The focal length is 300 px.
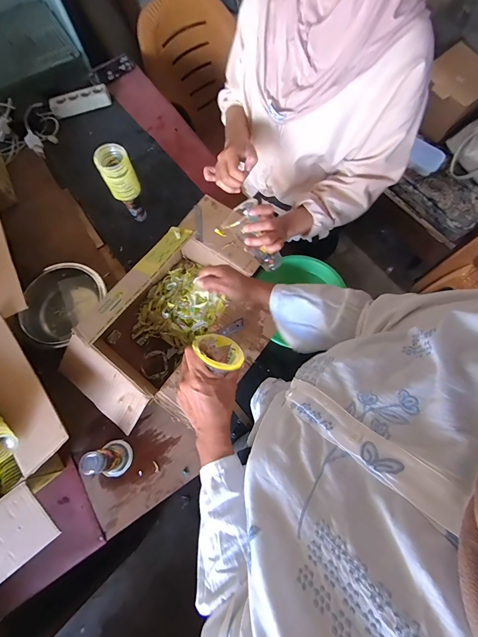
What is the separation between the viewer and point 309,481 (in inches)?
9.35

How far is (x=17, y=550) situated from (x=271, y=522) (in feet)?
1.98

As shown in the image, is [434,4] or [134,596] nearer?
[134,596]

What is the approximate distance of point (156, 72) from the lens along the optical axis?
4.268 feet

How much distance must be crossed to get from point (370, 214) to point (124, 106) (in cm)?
115.1

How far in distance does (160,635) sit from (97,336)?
1271 millimetres

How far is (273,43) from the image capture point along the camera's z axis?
0.50 meters

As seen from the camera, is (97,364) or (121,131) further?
(121,131)

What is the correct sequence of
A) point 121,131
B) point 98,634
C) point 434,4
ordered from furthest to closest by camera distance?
1. point 434,4
2. point 98,634
3. point 121,131

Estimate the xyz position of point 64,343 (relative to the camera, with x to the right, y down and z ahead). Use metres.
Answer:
(-0.425, 0.062, 0.720)

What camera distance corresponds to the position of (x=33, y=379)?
1.995ft

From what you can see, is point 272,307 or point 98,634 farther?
point 98,634

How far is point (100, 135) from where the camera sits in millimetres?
1000

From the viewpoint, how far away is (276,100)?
54.1 cm

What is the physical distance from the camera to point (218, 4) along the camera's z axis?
118.6cm

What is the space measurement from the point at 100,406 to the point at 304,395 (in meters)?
0.53

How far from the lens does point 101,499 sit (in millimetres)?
658

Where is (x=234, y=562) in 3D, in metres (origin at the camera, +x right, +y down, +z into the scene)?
(-0.005, 0.279, 0.338)

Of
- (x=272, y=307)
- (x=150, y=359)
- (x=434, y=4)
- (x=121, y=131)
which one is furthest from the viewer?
(x=434, y=4)

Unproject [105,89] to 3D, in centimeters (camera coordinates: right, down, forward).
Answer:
(-45.8, -78.4, 101.1)

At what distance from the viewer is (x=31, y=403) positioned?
23.13 inches

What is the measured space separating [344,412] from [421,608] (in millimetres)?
129

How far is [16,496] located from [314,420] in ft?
2.02
